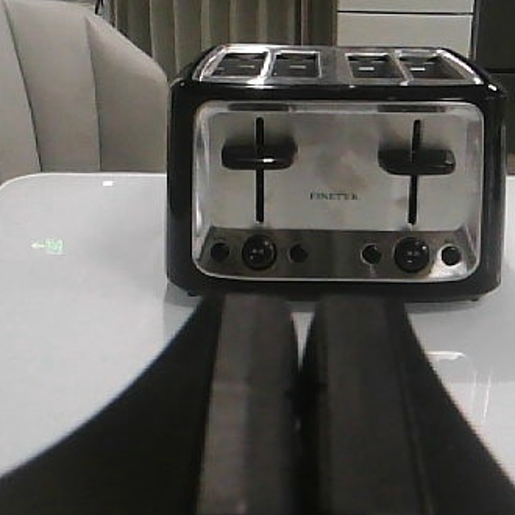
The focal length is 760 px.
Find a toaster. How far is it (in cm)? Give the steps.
Location: (336, 169)
Edges: (167, 168), (504, 175)
Span in pixels = √((504 − 167)² + (175 − 168)²) = 337 px
Physical span ≈ 25.1 cm
Depth = focal length × physical span / span in pixels = 760 × 25.1 / 337 = 56.6 cm
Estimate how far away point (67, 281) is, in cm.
63.8
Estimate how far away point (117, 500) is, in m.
0.070
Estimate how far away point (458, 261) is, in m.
0.577
